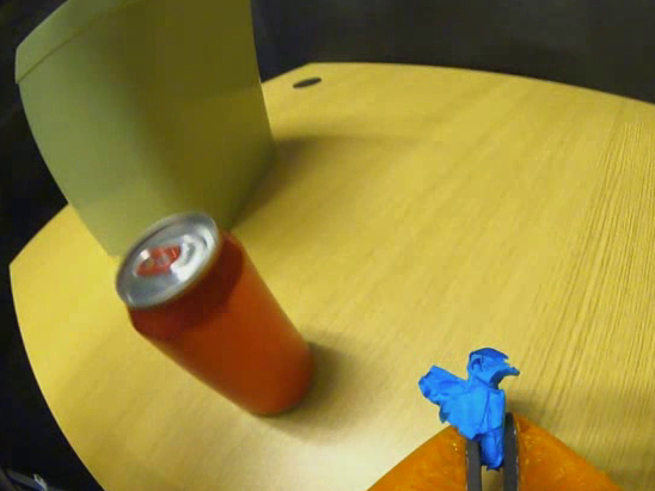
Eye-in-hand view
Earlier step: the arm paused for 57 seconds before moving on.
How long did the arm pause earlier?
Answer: The arm paused for 57 seconds.
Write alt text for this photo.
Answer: A red drink can stands beside a greenish bin on a wooden table, with a gripper and something crumpled and blue in front.
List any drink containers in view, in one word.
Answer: Can
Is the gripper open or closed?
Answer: The gripper looks closed, with something blue and crumpled at its tip.
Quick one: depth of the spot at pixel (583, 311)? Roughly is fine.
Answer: Approx. 19 centimetres.
